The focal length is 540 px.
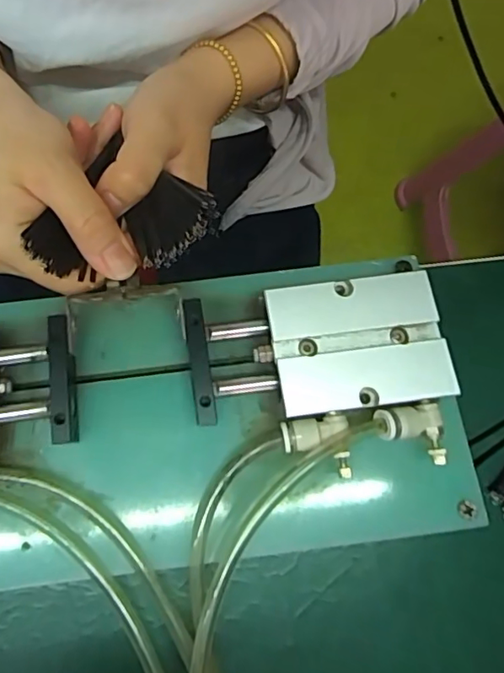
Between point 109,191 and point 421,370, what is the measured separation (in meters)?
0.16

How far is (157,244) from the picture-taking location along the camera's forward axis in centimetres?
22.1

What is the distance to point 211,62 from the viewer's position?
27.5 cm

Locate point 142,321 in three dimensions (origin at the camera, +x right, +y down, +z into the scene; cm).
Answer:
(-5.3, -0.8, 24.9)

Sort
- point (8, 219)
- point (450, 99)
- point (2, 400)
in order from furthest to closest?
point (450, 99)
point (2, 400)
point (8, 219)

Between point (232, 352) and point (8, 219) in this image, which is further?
point (232, 352)

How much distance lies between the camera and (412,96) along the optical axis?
1132mm

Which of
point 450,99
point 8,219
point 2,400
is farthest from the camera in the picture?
point 450,99

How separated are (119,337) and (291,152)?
10.78 inches

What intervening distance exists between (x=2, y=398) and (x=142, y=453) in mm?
67

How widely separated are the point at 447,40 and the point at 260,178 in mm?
882

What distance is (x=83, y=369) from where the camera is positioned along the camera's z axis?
0.24 m

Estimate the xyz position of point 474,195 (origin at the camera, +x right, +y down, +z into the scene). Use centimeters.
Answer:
(46.1, -31.0, 118.6)

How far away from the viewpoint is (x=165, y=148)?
23.7cm

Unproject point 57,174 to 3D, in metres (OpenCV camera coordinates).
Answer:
(-0.083, -0.070, 0.212)

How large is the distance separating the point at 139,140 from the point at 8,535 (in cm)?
18.0

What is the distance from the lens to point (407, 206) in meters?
1.11

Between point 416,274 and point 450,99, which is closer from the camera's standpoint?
point 416,274

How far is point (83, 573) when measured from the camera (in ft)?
0.75

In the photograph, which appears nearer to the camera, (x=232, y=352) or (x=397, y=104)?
(x=232, y=352)

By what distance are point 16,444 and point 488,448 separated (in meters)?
0.22

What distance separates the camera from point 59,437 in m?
0.22

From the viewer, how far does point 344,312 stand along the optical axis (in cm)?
24.2
